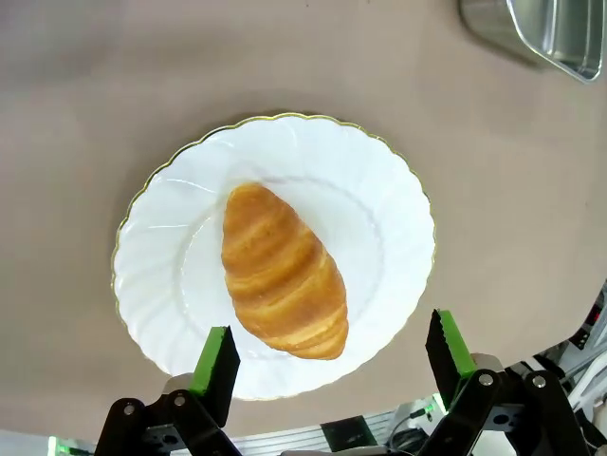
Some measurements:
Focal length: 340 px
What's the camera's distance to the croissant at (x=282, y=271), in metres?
Looks like 0.185 metres.

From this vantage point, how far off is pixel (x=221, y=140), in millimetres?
Roughly 170 millimetres.

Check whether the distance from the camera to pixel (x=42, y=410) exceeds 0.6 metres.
nope

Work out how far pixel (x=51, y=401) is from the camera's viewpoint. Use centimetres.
Its depth is about 22.7 centimetres.

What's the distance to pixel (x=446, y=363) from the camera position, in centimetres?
Estimated at 10.9 centimetres.

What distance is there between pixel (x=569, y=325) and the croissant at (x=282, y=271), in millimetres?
It comes to 560 millimetres.

